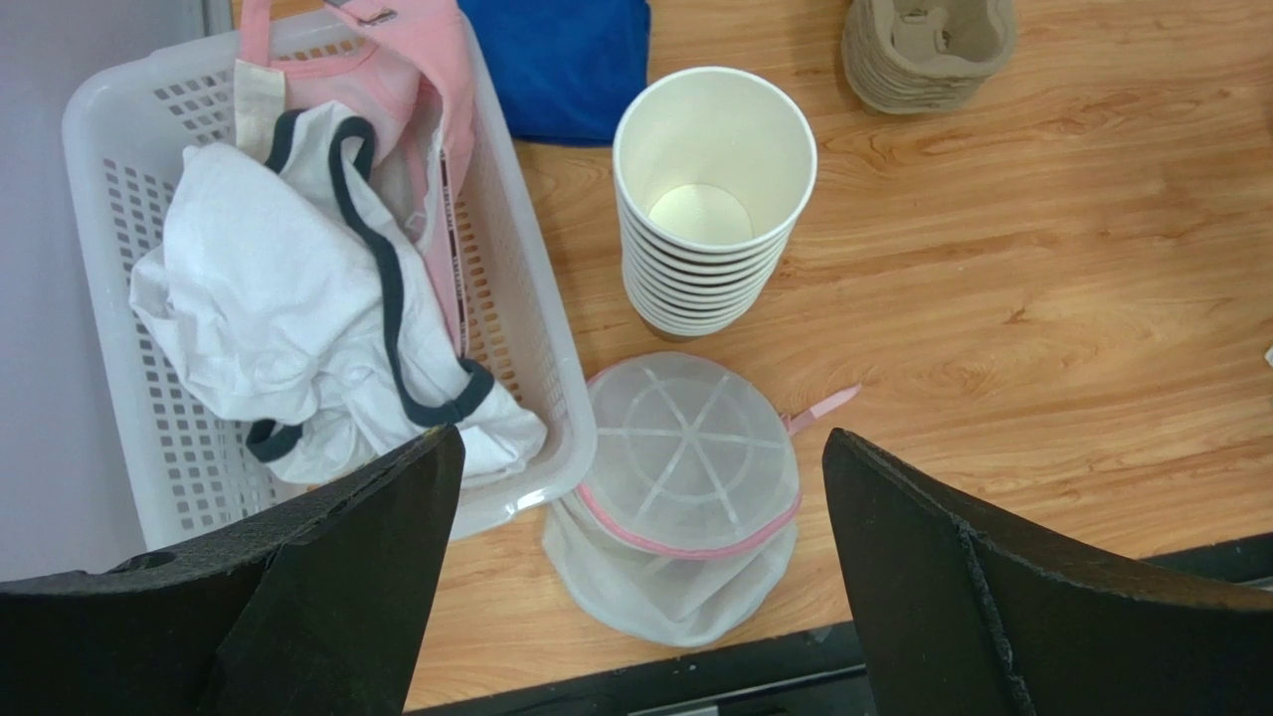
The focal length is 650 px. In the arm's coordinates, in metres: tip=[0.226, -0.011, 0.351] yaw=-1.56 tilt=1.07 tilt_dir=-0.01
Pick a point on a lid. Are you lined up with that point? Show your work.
Lid: pixel (691, 483)
Where the gripper would land if it went straight down: (630, 475)
Gap right in the image ≈ 0.041 m
Gap up in the image ≈ -0.004 m
Image right, in the arm's axes = (cos(yaw), sin(yaw)) = (cos(-1.56), sin(-1.56)) = (0.011, -1.000)
Image up, in the arm's axes = (-sin(yaw), cos(yaw)) = (1.000, 0.011)
Move = gap right × image right + gap up × image up = 0.041 × (0.011, -1.000) + (-0.004) × (1.000, 0.011) = (-0.004, -0.041) m
Goal = tip + move = (0.226, -0.011) + (-0.004, -0.041) = (0.222, -0.052) m
Distance to move = √((-0.004)² + (-0.041)²) = 0.041 m
Lined up (within 0.02 m)? 0.041 ≥ 0.02, so no
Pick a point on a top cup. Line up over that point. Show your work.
Top cup: pixel (713, 137)
Where the gripper would land if it went straight down: (630, 475)
Gap right in the image ≈ 0.039 m
Gap up in the image ≈ 0.169 m
Image right, in the arm's axes = (cos(yaw), sin(yaw)) = (cos(-1.56), sin(-1.56)) = (0.011, -1.000)
Image up, in the arm's axes = (-sin(yaw), cos(yaw)) = (1.000, 0.011)
Move = gap right × image right + gap up × image up = 0.039 × (0.011, -1.000) + 0.169 × (1.000, 0.011) = (0.169, -0.037) m
Goal = tip + move = (0.226, -0.011) + (0.169, -0.037) = (0.395, -0.048) m
Distance to move = √(0.169² + (-0.037)²) = 0.173 m
Lined up to begin with (within 0.02 m)? 0.173 ≥ 0.02, so no
